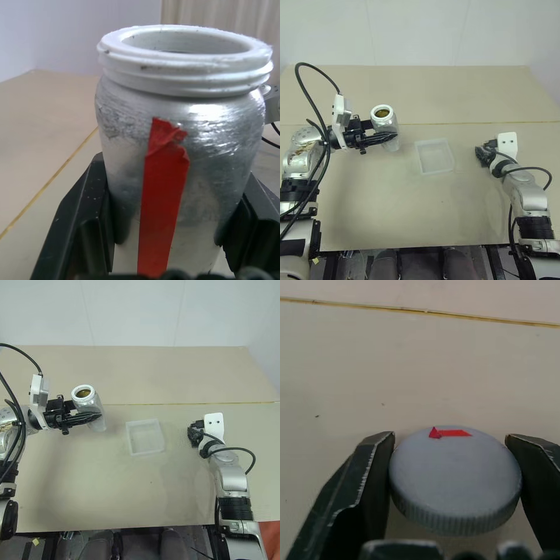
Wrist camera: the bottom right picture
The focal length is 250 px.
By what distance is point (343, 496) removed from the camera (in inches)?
2.37

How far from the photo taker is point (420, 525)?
0.07m

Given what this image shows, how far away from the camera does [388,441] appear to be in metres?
0.09

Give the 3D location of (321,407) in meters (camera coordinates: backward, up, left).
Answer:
(-0.123, 0.006, 0.049)

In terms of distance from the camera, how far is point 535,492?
2.90 inches

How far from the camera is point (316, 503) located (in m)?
0.06

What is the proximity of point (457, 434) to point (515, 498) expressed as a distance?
33 mm

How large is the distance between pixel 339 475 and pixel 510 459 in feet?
0.19

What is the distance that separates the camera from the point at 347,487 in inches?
2.44

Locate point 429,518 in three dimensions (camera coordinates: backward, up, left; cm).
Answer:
(-7.1, -2.8, -0.3)

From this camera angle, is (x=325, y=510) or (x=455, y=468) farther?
(x=455, y=468)

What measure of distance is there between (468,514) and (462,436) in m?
0.03

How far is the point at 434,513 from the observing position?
0.07m

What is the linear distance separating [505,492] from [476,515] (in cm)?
1.3

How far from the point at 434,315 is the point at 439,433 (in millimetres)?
111

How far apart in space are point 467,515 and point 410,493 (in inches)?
0.72

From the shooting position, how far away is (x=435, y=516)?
2.75 inches

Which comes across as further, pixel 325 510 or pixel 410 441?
pixel 410 441

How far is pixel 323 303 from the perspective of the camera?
180 mm

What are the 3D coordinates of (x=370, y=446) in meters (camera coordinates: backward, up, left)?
(-0.077, -0.008, 0.015)

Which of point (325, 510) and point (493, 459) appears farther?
point (493, 459)
